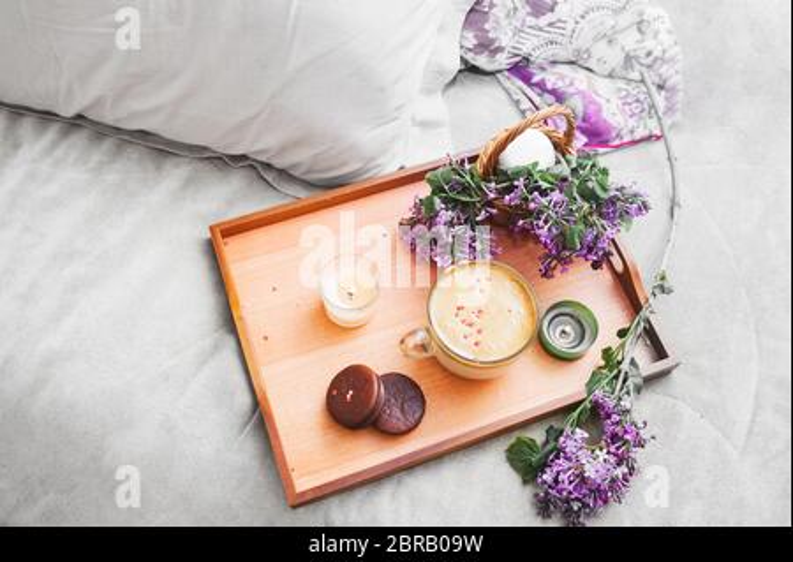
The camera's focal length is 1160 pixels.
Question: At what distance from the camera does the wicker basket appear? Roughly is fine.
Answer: 1.03 meters

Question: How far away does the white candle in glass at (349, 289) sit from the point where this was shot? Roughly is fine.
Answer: 1.08 meters

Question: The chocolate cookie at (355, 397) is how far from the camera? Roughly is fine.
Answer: 1.03 meters

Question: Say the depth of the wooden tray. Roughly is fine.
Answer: 1.08 meters

